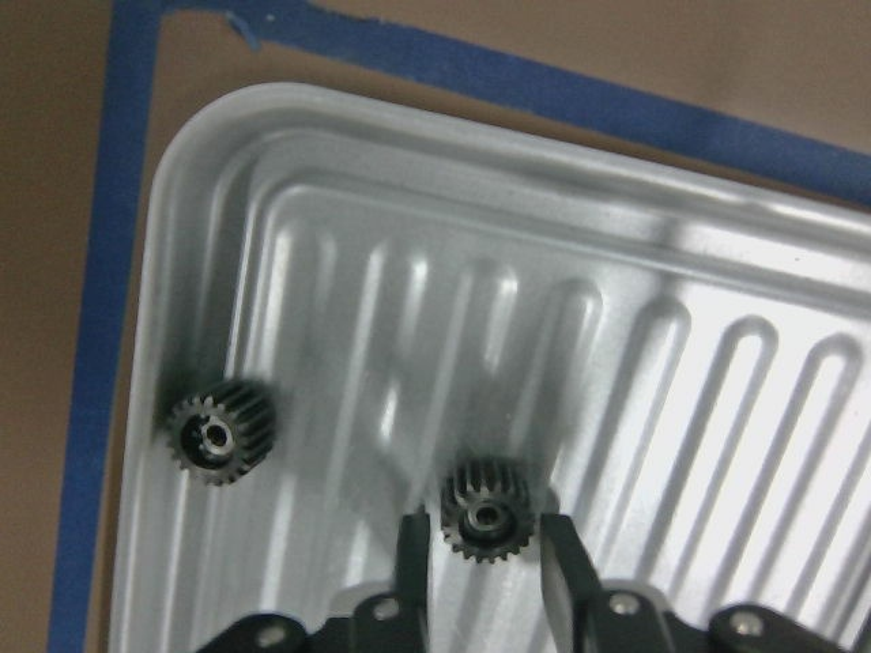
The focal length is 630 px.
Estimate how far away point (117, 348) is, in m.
0.147
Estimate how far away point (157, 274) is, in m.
0.129
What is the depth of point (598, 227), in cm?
13.5
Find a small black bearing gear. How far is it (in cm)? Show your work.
Pixel: (487, 520)
Endpoints: (487, 457), (487, 559)
Span in the image = 559 - 457 = 102 px
Real span ≈ 2.3 cm
Distance from the camera = focal length × real span / span in the image = 630 × 2.3 / 102 = 14.2 cm
